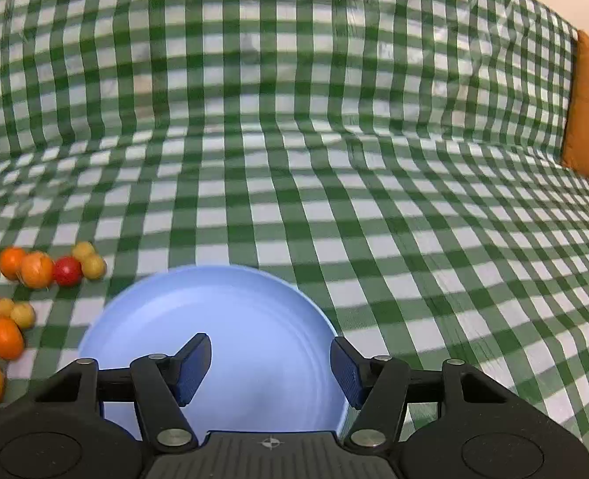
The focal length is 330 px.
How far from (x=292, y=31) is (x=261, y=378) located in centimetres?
52.6

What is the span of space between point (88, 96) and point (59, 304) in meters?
0.392

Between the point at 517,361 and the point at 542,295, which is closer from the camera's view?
the point at 517,361

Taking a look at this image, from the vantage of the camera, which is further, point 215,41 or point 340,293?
point 215,41

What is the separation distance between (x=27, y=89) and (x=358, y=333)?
65.0 cm

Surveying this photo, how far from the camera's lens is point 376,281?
31.8 cm

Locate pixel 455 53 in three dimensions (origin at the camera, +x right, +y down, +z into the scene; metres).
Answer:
(0.330, -0.380, 0.533)

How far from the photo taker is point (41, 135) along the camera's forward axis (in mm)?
451

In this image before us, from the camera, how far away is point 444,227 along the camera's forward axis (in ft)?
1.269

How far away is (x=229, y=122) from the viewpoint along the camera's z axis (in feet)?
1.763

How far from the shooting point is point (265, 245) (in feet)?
1.108

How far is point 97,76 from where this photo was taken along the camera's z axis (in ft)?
1.440

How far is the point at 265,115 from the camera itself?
0.554m

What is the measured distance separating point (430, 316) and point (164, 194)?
33.2 centimetres

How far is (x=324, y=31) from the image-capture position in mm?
488

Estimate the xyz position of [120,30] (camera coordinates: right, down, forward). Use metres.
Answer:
(-0.275, -0.352, 0.405)

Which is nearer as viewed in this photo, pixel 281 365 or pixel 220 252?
pixel 281 365

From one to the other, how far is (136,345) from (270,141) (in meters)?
0.359

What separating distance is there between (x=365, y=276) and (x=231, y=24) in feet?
1.486

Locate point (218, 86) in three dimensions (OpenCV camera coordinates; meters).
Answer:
(-0.124, -0.262, 0.508)

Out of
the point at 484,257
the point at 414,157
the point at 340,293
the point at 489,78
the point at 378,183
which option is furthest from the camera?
the point at 489,78

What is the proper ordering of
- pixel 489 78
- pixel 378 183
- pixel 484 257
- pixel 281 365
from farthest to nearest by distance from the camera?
pixel 489 78 > pixel 378 183 > pixel 484 257 > pixel 281 365

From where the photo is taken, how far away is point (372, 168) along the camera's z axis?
47.4 centimetres
